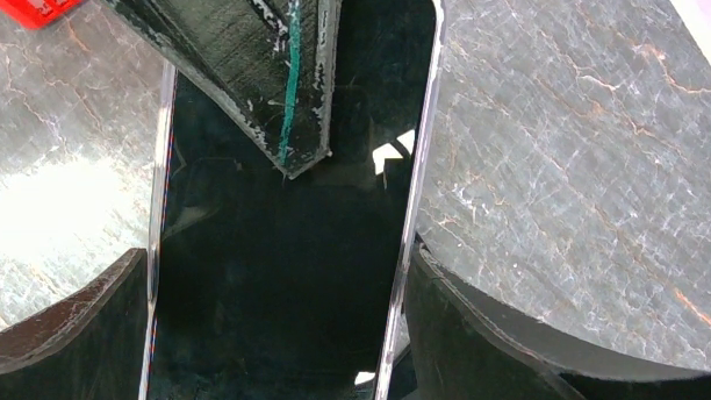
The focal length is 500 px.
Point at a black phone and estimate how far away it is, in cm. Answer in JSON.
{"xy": [281, 251], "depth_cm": 14.2}
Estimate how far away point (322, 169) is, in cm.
13.8
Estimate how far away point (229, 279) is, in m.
0.14
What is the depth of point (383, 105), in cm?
13.6
